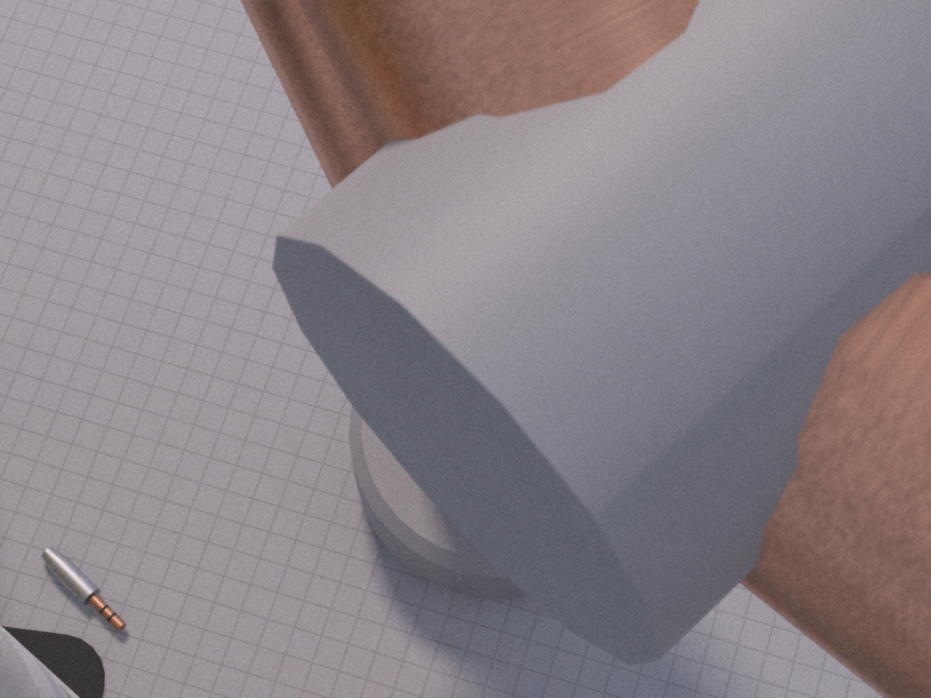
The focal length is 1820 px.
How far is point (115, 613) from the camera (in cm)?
55.4
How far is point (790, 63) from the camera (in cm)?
20.6
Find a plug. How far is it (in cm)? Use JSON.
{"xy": [80, 585], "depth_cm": 55.5}
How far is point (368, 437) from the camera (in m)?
0.542
